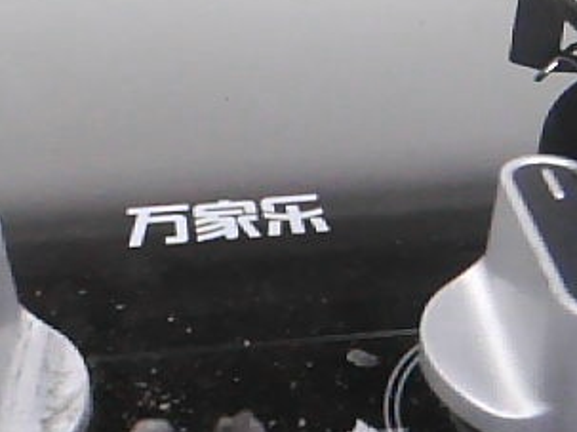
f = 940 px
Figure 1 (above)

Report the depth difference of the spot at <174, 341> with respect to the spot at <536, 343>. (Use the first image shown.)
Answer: About 0.049 m further away.
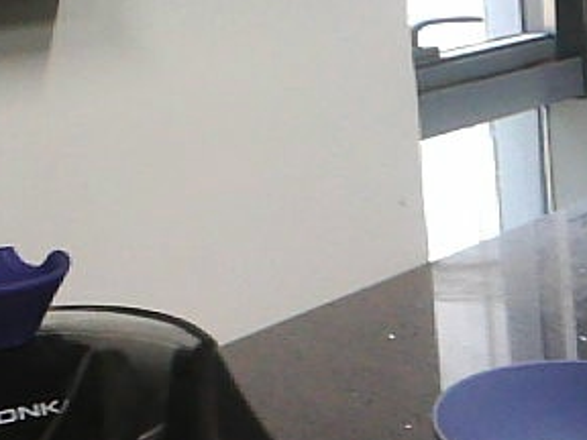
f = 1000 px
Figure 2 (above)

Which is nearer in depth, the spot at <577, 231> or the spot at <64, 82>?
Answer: I'd say the spot at <64, 82>.
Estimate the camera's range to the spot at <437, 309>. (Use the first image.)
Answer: The spot at <437, 309> sits about 0.155 m away.
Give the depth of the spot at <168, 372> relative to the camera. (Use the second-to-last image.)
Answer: About 0.183 m.
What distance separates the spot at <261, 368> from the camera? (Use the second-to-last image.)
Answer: Approximately 0.184 m.
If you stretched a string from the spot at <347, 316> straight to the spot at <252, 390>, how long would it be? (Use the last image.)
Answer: It comes to 0.155 m.
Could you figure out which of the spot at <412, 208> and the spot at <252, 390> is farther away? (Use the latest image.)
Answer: Probably the spot at <412, 208>.
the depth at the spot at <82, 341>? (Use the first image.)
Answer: The camera is 0.190 m from the spot at <82, 341>.
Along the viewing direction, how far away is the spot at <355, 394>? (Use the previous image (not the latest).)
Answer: Depth: 0.179 m.
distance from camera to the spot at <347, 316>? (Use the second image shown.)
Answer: Depth: 0.870 m.
